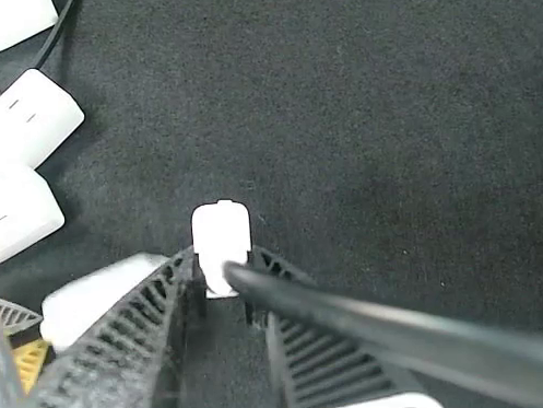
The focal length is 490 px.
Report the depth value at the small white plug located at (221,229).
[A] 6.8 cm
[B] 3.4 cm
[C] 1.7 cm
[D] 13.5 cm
[D] 13.5 cm

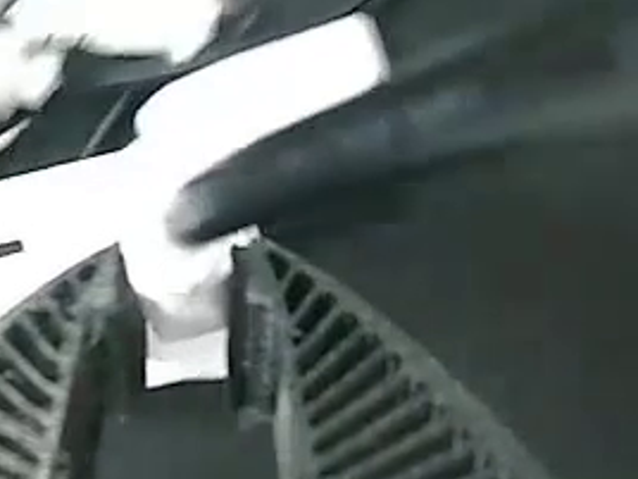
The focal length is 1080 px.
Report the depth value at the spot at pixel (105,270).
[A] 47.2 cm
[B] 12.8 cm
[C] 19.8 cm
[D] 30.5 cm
[B] 12.8 cm

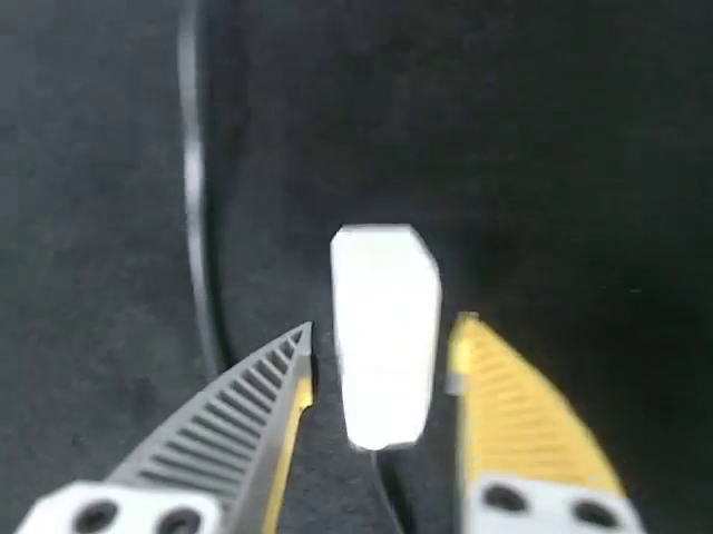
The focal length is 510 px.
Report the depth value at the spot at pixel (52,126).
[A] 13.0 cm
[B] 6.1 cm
[A] 13.0 cm

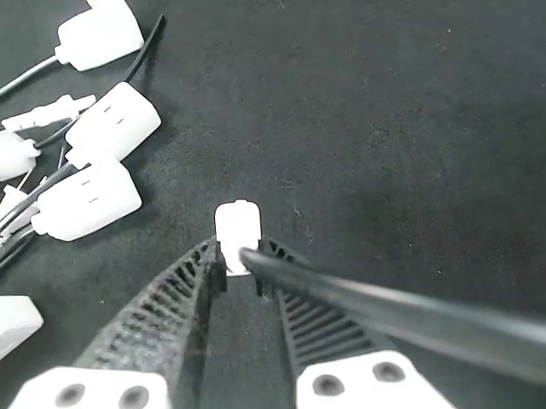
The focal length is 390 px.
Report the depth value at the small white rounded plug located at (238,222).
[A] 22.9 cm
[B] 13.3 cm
[B] 13.3 cm

